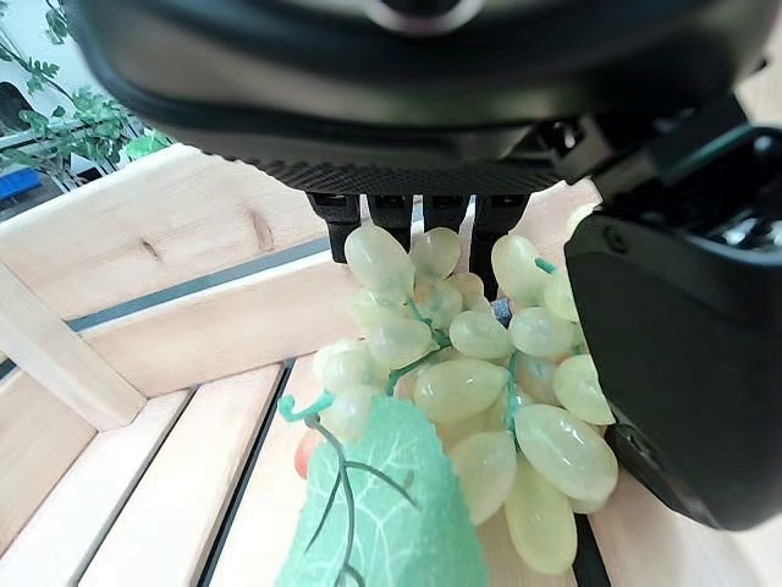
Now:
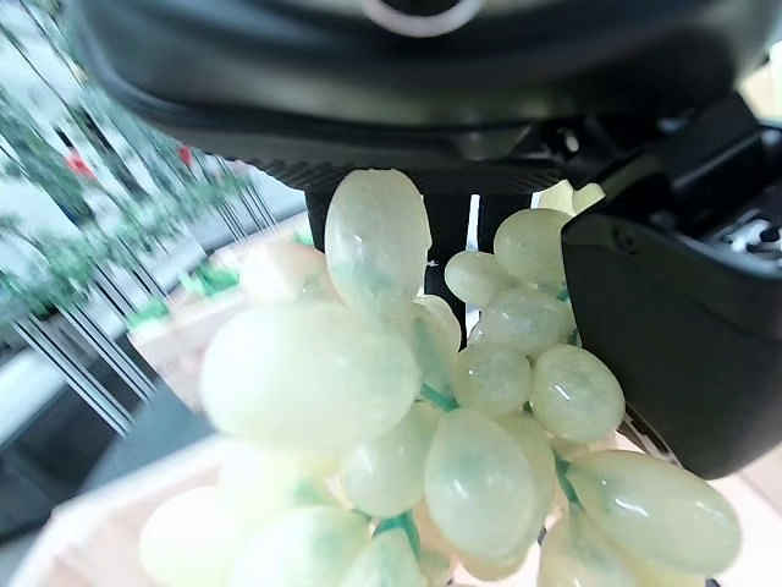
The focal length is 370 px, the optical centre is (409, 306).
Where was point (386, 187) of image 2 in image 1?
moved
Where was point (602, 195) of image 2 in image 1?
on the gripper
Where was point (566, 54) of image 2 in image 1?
on the gripper
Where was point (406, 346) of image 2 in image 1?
moved
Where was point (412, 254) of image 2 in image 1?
moved
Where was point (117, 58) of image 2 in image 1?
on the gripper
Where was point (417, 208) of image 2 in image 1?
moved
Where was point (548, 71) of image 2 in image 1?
on the gripper
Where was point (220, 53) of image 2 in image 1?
on the gripper
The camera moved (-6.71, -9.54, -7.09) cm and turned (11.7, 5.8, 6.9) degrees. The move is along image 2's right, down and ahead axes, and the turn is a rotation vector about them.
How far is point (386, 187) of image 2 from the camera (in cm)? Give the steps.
In image 1: it moved, so can't triangulate
Depth by eye ≈ 6.9 cm
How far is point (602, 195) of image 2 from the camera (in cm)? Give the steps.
In image 1: it moves with the camera, so can't triangulate
Depth by eye ≈ 6.4 cm
